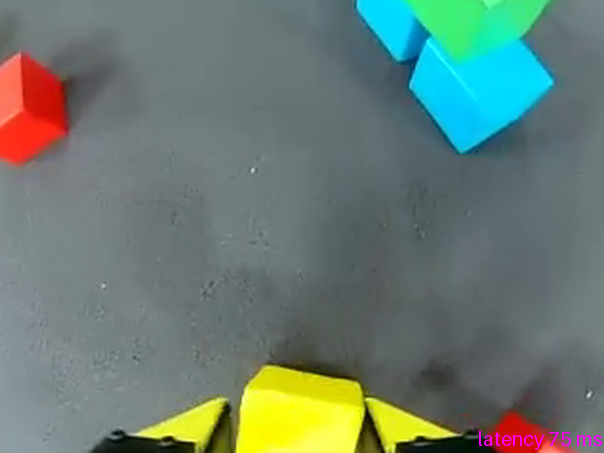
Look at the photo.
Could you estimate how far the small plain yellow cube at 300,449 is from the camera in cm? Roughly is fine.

9

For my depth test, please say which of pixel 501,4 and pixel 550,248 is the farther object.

pixel 550,248

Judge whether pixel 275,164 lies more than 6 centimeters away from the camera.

yep

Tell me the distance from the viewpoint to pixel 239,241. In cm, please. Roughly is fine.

13

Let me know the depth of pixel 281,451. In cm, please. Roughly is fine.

9

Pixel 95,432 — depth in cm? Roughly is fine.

12

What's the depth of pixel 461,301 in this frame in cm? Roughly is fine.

12

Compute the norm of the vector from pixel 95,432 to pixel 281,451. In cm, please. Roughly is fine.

8

